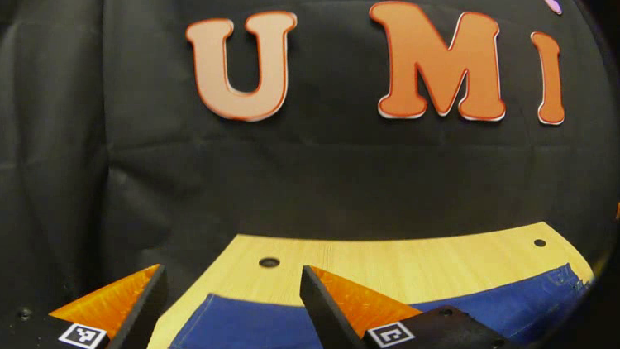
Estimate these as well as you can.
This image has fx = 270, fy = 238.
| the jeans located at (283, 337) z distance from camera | 14.0in |
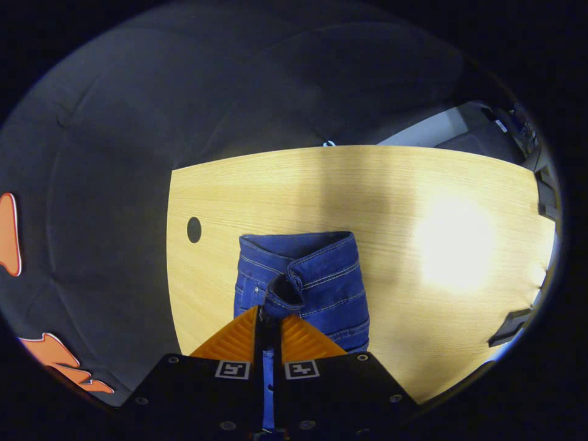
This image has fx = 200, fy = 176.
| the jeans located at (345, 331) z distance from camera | 6.5in |
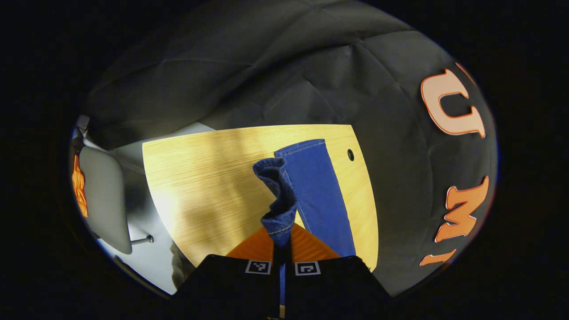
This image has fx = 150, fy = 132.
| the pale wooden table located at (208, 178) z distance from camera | 7.7in |
